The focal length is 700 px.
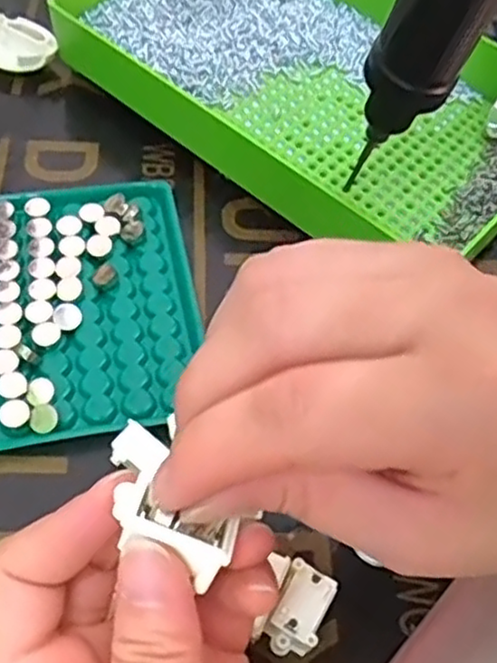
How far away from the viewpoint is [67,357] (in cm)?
28.8

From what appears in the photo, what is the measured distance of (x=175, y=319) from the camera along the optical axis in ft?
0.995

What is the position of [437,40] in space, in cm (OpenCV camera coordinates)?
(6.7, -10.4, 26.0)

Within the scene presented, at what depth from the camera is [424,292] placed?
0.145 metres

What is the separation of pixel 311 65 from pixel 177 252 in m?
0.141

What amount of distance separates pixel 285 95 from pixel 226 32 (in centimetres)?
4.7

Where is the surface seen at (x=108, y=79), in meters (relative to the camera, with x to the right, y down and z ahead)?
(-0.071, -0.127, 0.360)

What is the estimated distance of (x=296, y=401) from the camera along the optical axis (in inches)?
5.32

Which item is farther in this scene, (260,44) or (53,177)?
(260,44)

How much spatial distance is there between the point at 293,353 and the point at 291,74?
281mm

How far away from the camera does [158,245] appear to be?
0.326 metres

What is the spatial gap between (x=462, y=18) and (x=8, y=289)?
202 mm

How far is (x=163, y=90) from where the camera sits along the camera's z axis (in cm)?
33.3

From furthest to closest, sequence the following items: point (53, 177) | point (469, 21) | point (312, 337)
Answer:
1. point (53, 177)
2. point (469, 21)
3. point (312, 337)

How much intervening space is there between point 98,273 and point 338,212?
0.107 metres

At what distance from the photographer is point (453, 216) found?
0.338 meters

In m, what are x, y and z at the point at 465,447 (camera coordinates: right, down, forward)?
(0.041, 0.022, 0.134)

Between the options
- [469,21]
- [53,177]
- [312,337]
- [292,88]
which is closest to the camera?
[312,337]

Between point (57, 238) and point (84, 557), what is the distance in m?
0.181

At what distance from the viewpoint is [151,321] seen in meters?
0.303

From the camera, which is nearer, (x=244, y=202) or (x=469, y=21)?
(x=469, y=21)

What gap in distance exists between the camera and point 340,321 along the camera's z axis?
141 mm

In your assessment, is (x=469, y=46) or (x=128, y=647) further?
(x=469, y=46)
